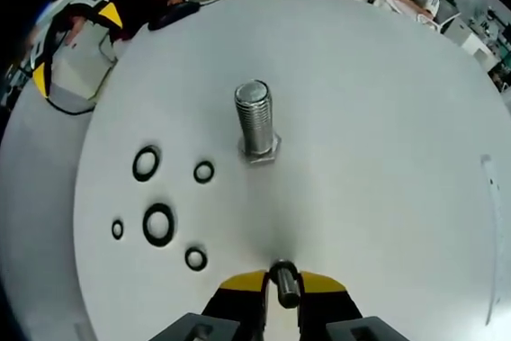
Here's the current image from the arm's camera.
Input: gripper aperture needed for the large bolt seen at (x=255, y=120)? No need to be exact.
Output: 18 millimeters.
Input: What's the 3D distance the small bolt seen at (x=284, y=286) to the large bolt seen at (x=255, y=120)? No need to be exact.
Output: 91 millimeters.
